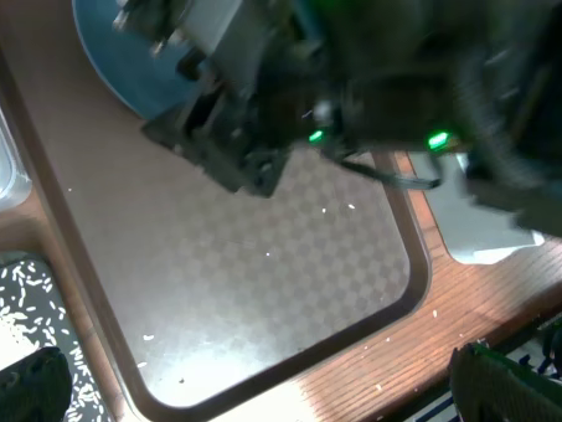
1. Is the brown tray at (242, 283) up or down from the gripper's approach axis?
Down
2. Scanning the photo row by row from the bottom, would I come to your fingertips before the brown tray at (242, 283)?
Yes
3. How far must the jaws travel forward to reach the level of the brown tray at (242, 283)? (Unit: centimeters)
22.4 cm
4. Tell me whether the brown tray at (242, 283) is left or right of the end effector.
Left
